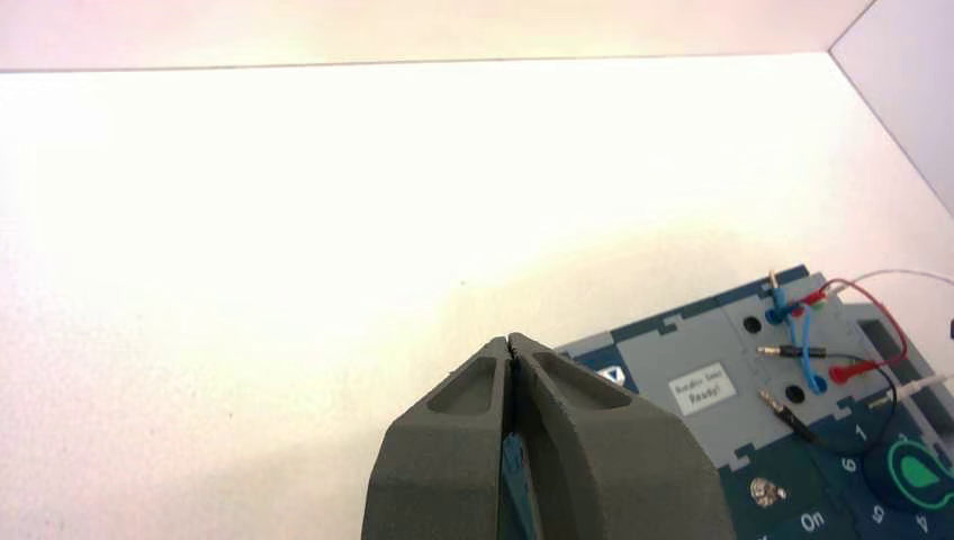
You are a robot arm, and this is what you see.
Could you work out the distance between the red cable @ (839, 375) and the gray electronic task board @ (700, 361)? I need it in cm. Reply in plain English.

The Euclidean distance from the red cable @ (839, 375) to the gray electronic task board @ (700, 361) measures 11.1 cm.

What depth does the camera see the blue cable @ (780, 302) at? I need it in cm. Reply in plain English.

The estimated depth of the blue cable @ (780, 302) from the camera is 38.1 cm.

